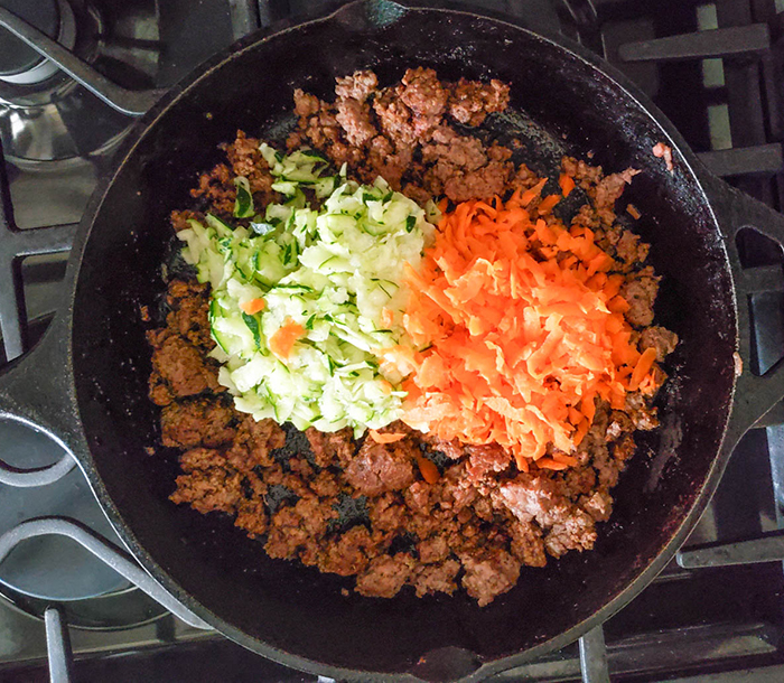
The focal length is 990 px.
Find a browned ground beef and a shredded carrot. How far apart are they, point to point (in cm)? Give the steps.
Browned ground beef: at (372, 476), depth ≈ 49.0 cm
Shredded carrot: at (515, 334), depth ≈ 44.6 cm
Offset across the image ≈ 9.5 cm
Depth offset = 49.0 - 44.6 = 4.4 cm
Distance = sqrt(offset across the image^2 + depth offset^2) = sqrt(9.5^2 + 4.4^2) = 10.5 cm
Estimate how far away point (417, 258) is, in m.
0.464
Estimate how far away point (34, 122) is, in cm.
49.9
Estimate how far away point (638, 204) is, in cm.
49.4
